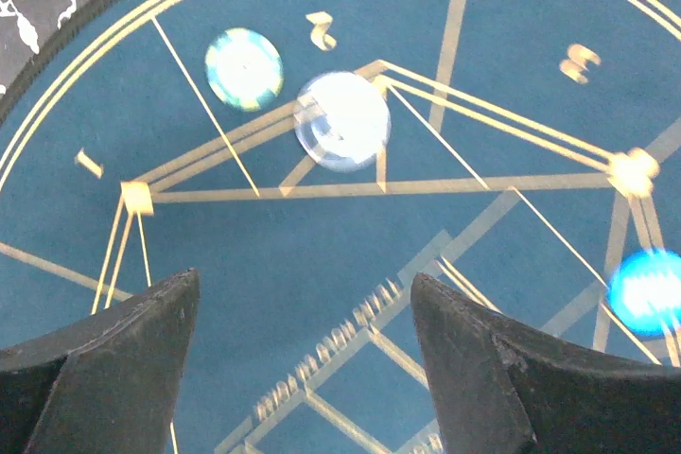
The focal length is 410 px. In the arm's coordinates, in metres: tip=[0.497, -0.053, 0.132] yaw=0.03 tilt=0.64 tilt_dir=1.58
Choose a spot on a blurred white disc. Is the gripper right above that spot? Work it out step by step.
Blurred white disc: pixel (341, 119)
Spot straight below the gripper: (302, 223)
Error right in the image ≈ 0.022 m
Error up in the image ≈ 0.059 m
Image right, in the arm's axes = (cos(yaw), sin(yaw)) = (cos(0.03), sin(0.03)) = (1.000, 0.030)
Image up, in the arm's axes = (-sin(yaw), cos(yaw)) = (-0.030, 1.000)
Move = error right * image right + error up * image up = 0.022 * (1.000, 0.030) + 0.059 * (-0.030, 1.000) = (0.020, 0.060) m
Target = tip + move = (0.497, -0.053) + (0.020, 0.060) = (0.517, 0.007) m
Length of the move = sqrt(0.020^2 + 0.060^2) = 0.063 m
Lined up (within 0.02 m)? 0.063 >= 0.02, so no
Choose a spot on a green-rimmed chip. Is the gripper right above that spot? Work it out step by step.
Green-rimmed chip: pixel (243, 69)
Spot straight below the gripper: (302, 223)
Error right in the image ≈ -0.031 m
Error up in the image ≈ 0.085 m
Image right, in the arm's axes = (cos(yaw), sin(yaw)) = (cos(0.03), sin(0.03)) = (1.000, 0.030)
Image up, in the arm's axes = (-sin(yaw), cos(yaw)) = (-0.030, 1.000)
Move = error right * image right + error up * image up = -0.031 * (1.000, 0.030) + 0.085 * (-0.030, 1.000) = (-0.034, 0.084) m
Target = tip + move = (0.497, -0.053) + (-0.034, 0.084) = (0.463, 0.031) m
Length of the move = sqrt((-0.034)^2 + 0.084^2) = 0.091 m
Lined up (within 0.02 m)? 0.091 >= 0.02, so no
